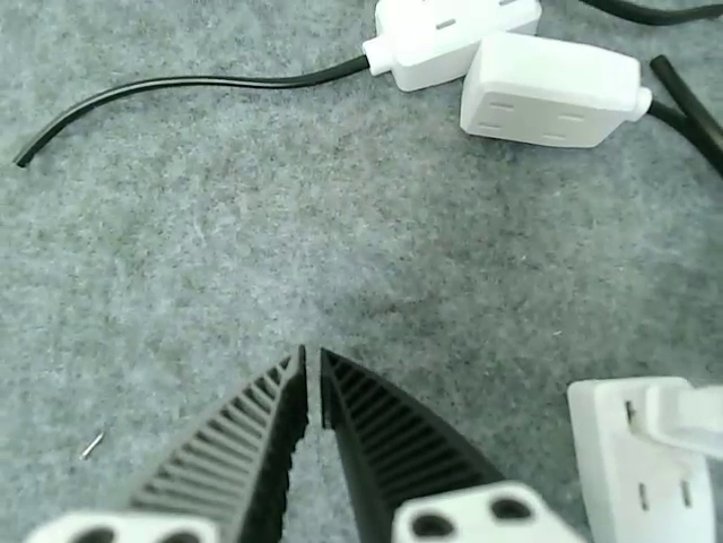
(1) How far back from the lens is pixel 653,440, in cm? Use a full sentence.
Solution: In this image, the depth of pixel 653,440 is roughly 14.2 centimeters.
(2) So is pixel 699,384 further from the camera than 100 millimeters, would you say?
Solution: yes
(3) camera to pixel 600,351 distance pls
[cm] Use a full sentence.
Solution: Pixel 600,351 lies at roughly 16.6 centimeters from the camera.
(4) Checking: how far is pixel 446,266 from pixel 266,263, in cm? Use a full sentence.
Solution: distance from pixel 446,266 to pixel 266,263 is roughly 6.1 centimeters
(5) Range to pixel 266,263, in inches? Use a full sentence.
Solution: Pixel 266,263 sits 6.8 inches from the camera.
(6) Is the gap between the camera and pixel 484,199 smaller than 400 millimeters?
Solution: yes
